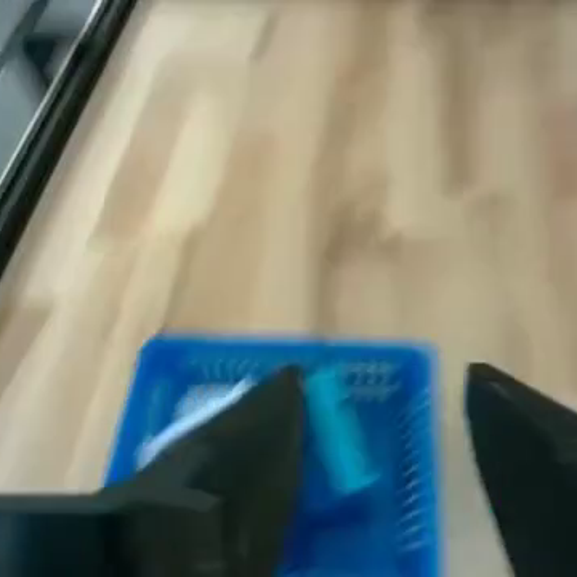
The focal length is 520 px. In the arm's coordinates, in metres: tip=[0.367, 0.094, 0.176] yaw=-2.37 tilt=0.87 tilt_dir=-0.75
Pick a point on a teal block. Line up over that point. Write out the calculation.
Teal block: pixel (338, 430)
Where the gripper would land: (380, 507)
Error right in the image ~ -0.020 m
Error up in the image ~ 0.029 m
Image right, in the arm's axes = (cos(yaw), sin(yaw)) = (cos(-2.37), sin(-2.37)) = (-0.717, -0.697)
Image up, in the arm's axes = (-sin(yaw), cos(yaw)) = (0.697, -0.717)
Move = error right * image right + error up * image up = -0.020 * (-0.717, -0.697) + 0.029 * (0.697, -0.717) = (0.035, -0.007) m
Goal = tip + move = (0.367, 0.094) + (0.035, -0.007) = (0.402, 0.087) m
Distance to move = sqrt(0.035**2 + (-0.007)**2) = 0.036 m
Lined up already (within 0.02 m)? 0.036 >= 0.02, so no
